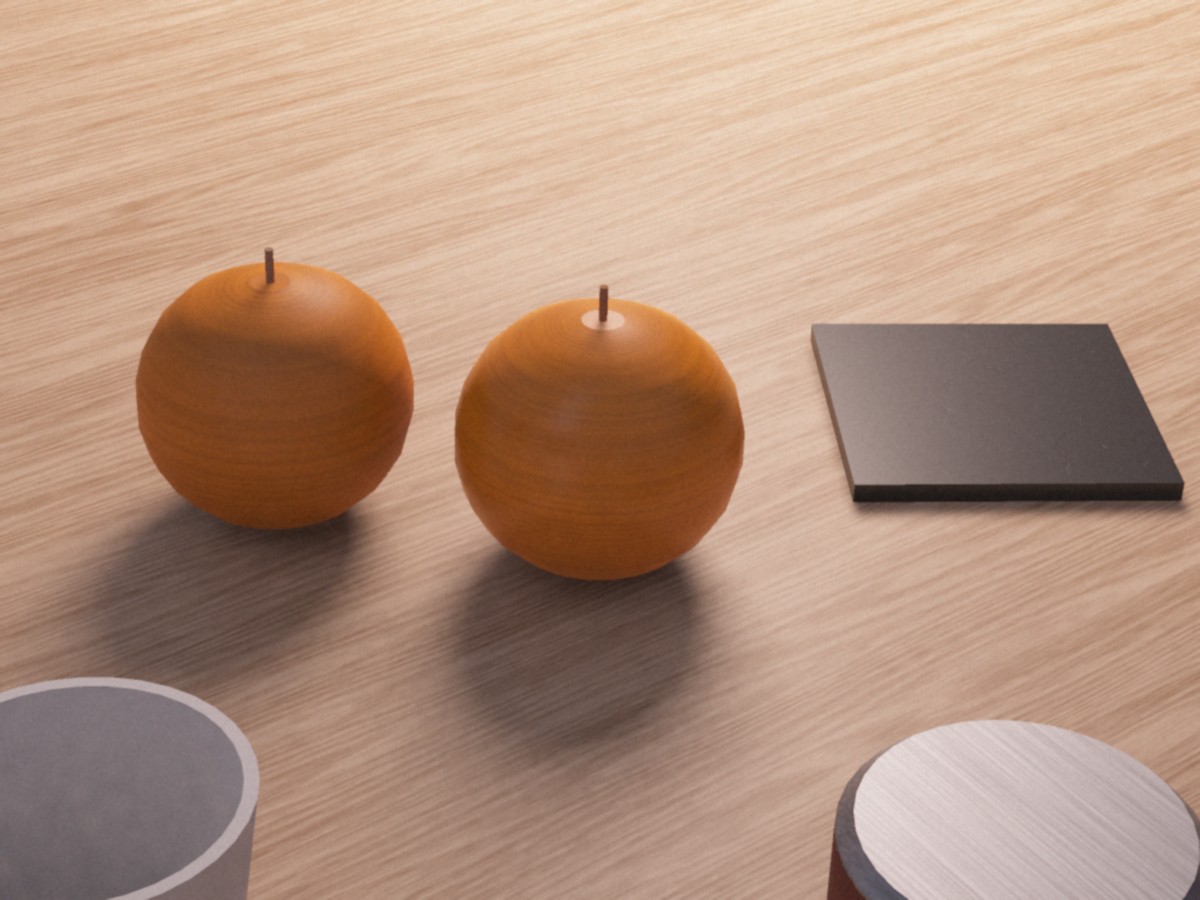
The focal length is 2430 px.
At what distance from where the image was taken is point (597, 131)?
0.948m

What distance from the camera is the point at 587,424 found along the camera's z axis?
639mm

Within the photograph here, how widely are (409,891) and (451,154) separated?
414 mm

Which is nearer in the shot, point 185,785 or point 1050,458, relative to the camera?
point 185,785

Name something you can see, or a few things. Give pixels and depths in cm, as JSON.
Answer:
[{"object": "tile", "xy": [990, 414], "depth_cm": 75.8}]

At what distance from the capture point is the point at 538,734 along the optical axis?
0.625 m

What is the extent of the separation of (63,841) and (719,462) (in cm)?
21.9

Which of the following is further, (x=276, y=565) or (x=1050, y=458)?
(x=1050, y=458)

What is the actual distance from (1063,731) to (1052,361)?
0.773 feet

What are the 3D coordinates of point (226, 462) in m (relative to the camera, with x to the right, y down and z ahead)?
(-0.102, 0.003, 0.663)

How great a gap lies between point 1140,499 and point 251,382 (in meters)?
0.268

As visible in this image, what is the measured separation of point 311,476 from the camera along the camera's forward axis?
26.27 inches

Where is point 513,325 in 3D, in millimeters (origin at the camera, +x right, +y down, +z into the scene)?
(-24, -34, 670)

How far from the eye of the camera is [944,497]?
0.725 meters

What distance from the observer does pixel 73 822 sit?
51.1 cm

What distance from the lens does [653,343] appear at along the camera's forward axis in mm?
654

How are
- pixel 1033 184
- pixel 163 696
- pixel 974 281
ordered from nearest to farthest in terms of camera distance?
pixel 163 696 < pixel 974 281 < pixel 1033 184

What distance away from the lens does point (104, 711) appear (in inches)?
19.72
